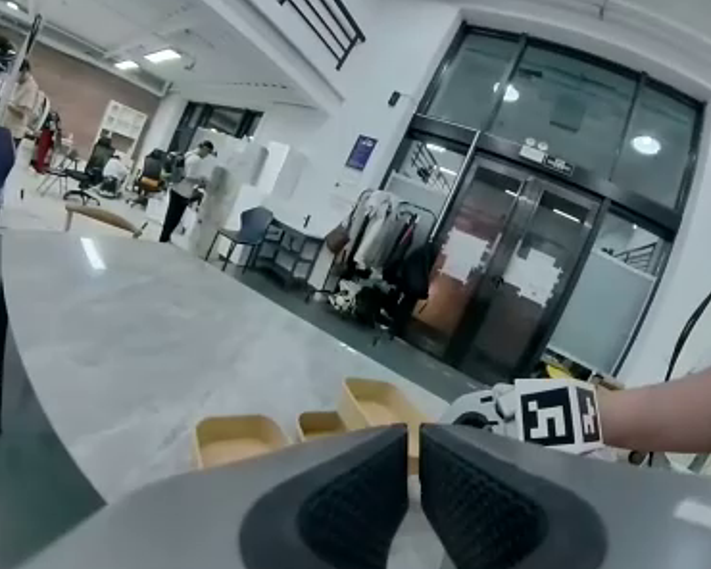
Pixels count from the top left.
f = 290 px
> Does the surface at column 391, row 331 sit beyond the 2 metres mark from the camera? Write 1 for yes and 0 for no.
1
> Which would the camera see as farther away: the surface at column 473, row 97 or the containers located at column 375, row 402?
The surface at column 473, row 97 is further.
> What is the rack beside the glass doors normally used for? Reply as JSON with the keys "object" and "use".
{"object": "clothes rack", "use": "hanging clothes"}
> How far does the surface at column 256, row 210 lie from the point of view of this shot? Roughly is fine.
Around 3.5 metres.
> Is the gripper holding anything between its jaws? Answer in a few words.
No, the jaws look empty.
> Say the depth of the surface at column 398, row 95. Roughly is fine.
3.3 metres, roughly.
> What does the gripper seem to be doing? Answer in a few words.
Approaching boxes on a table
